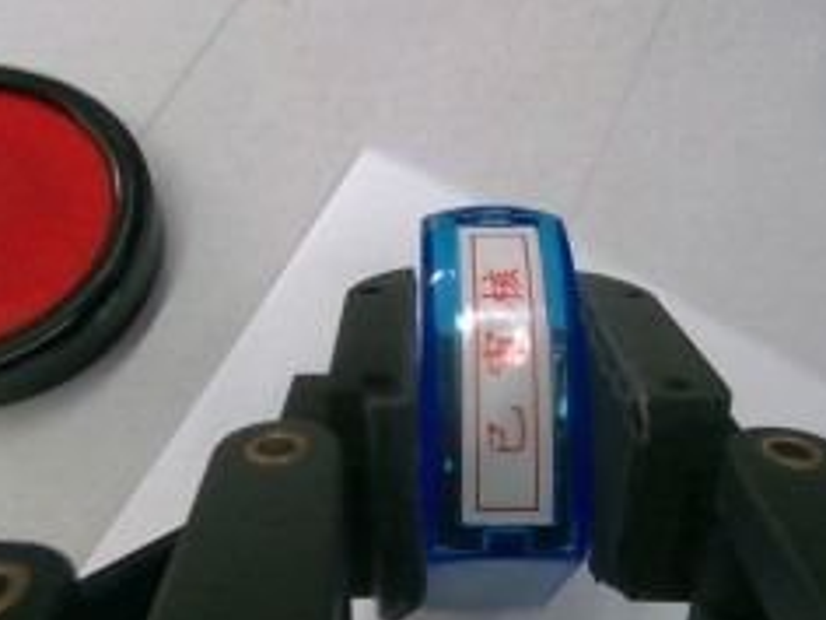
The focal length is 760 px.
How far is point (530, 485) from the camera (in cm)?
8.4
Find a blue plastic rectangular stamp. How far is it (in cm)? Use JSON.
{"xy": [505, 425], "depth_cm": 8.2}
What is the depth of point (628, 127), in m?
0.17
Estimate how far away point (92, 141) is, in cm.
14.6
